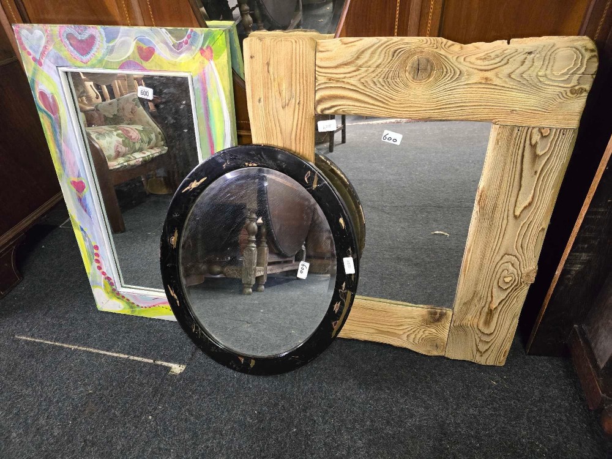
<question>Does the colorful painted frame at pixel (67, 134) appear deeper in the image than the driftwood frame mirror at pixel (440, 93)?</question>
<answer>yes</answer>
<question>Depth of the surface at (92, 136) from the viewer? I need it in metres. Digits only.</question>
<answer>1.33</answer>
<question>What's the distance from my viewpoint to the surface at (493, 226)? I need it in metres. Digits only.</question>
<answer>1.16</answer>
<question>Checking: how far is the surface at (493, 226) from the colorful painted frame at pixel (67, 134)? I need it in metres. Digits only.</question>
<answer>1.09</answer>
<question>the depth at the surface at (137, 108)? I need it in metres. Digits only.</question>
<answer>1.27</answer>
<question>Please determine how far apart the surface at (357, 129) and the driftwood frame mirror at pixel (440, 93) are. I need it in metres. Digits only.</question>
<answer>0.21</answer>
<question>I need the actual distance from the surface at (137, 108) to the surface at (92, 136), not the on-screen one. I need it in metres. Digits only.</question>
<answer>0.17</answer>
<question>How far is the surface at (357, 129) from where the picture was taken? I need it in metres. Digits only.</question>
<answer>1.17</answer>
